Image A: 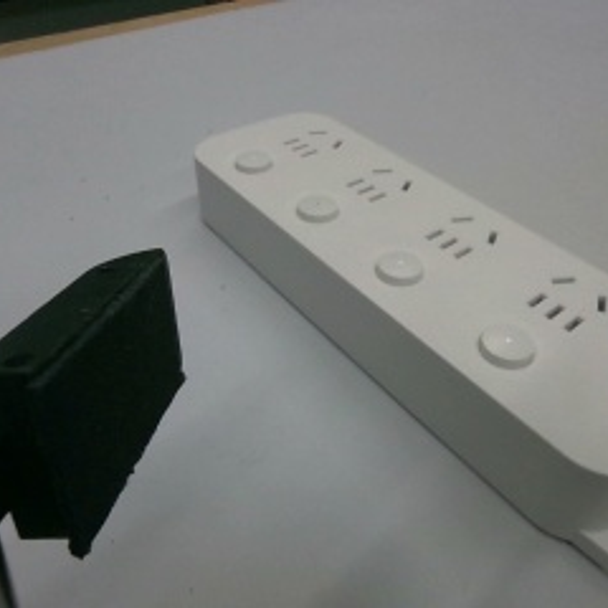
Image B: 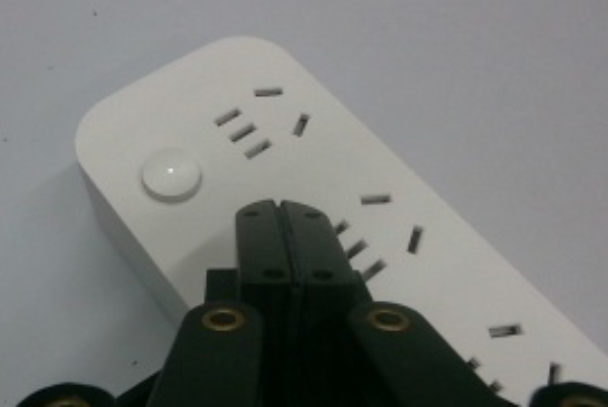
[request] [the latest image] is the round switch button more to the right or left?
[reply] left
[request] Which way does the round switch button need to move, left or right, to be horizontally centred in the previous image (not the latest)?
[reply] left
